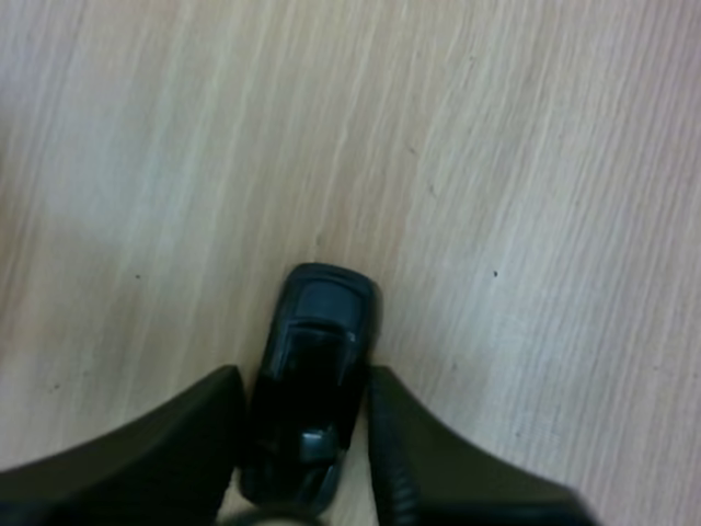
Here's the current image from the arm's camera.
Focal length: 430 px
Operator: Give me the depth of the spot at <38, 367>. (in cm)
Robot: 12.4
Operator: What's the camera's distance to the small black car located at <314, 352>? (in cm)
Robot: 10.8
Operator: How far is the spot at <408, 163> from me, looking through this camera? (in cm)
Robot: 12.6
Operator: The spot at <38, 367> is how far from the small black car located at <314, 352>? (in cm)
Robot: 8.5
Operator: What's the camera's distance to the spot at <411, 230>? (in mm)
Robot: 126
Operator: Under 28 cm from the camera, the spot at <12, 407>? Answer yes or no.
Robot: yes
